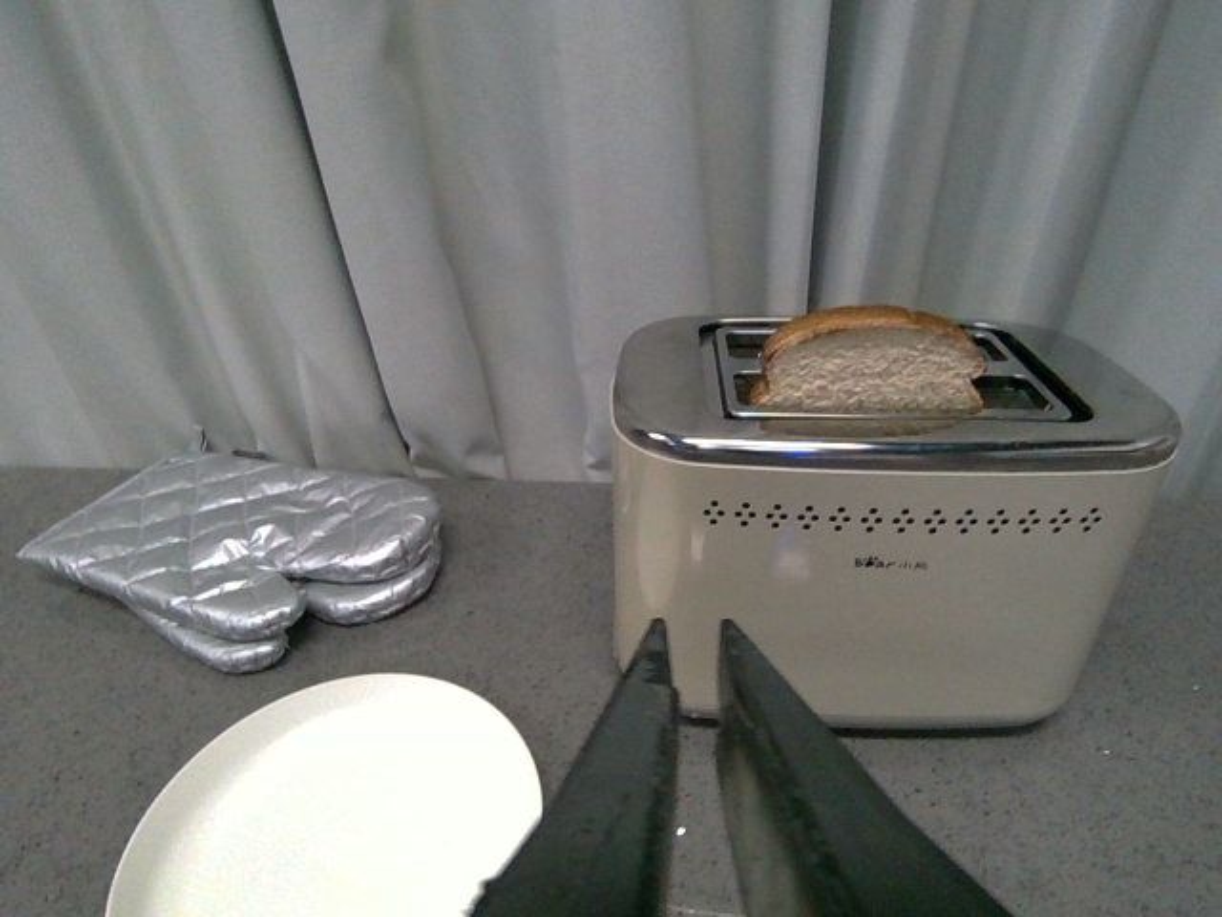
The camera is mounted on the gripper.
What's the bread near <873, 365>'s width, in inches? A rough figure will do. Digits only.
2
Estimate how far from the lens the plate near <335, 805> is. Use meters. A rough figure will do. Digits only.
0.38
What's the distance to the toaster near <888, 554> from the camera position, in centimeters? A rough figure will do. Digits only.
34
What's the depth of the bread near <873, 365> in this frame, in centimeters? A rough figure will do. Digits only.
33
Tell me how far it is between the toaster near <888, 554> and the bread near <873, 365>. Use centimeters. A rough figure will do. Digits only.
8
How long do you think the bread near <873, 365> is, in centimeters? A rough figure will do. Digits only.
10
